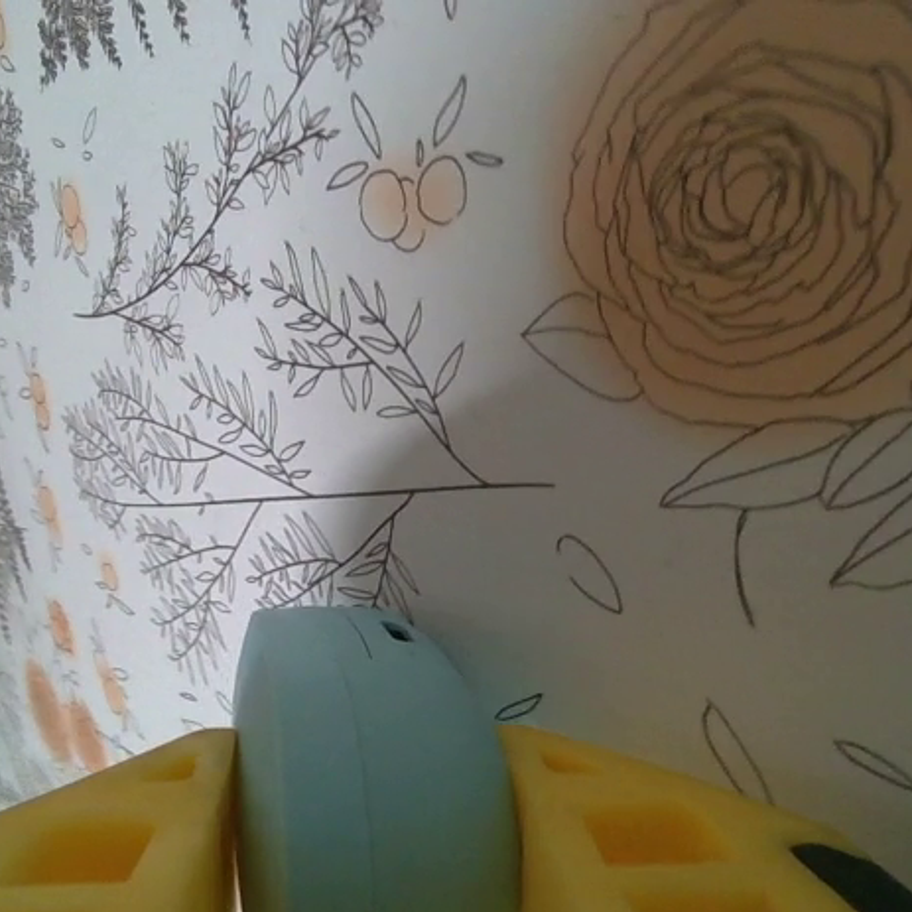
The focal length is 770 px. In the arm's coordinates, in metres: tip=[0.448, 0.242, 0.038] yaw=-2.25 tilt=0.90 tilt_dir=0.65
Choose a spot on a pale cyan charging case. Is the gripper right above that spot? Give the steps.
Pale cyan charging case: pixel (355, 680)
Spot straight below the gripper: (490, 699)
Offset right in the image ≈ 0.004 m
Offset up in the image ≈ 0.016 m
Image right, in the arm's axes = (cos(yaw), sin(yaw)) = (cos(-2.25), sin(-2.25)) = (-0.628, -0.778)
Image up, in the arm's axes = (-sin(yaw), cos(yaw)) = (0.778, -0.628)
Move = offset right × image right + offset up × image up = 0.004 × (-0.628, -0.778) + 0.016 × (0.778, -0.628) = (0.010, -0.013) m
Goal = tip + move = (0.448, 0.242) + (0.010, -0.013) = (0.458, 0.229) m
Length of the move = √(0.010² + (-0.013)²) = 0.016 m
Lined up (within 0.02 m)? 0.016 < 0.02, so yes
